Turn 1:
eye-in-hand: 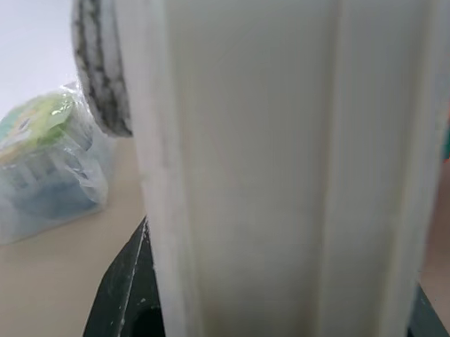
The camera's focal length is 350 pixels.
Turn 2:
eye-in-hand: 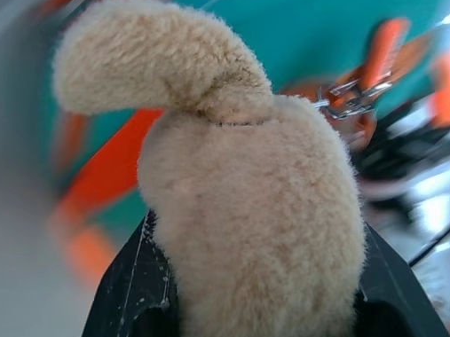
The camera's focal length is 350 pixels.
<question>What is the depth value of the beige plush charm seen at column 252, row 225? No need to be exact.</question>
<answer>The beige plush charm seen at column 252, row 225 has a depth from the camera of 6 centimeters.</answer>
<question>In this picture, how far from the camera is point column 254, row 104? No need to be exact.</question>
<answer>The z-distance from the camera to point column 254, row 104 is 7 centimeters.</answer>
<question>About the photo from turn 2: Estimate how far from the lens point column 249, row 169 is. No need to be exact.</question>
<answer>In camera coordinates, point column 249, row 169 has a depth of 6 centimeters.</answer>
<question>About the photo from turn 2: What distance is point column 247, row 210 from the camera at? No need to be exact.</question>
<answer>From the lens, point column 247, row 210 is about 6 centimeters away.</answer>
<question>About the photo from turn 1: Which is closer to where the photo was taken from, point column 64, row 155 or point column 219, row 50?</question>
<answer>Of point column 64, row 155 and point column 219, row 50, the camera is closer to point column 219, row 50.</answer>
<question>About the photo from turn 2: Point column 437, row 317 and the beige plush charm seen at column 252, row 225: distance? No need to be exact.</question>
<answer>Going straight from point column 437, row 317 to the beige plush charm seen at column 252, row 225 covers 3 centimeters.</answer>
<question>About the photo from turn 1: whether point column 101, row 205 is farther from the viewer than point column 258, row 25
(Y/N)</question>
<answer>Y</answer>
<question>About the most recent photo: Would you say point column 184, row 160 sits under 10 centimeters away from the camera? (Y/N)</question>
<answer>Y</answer>
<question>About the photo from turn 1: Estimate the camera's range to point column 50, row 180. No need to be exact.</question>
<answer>Point column 50, row 180 sits 45 centimeters from the camera.</answer>
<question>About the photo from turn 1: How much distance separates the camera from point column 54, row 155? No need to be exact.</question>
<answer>The distance from the camera to point column 54, row 155 comes out to 45 centimeters.</answer>
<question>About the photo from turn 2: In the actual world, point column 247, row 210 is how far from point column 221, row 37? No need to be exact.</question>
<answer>The Euclidean distance from point column 247, row 210 to point column 221, row 37 measures 3 centimeters.</answer>
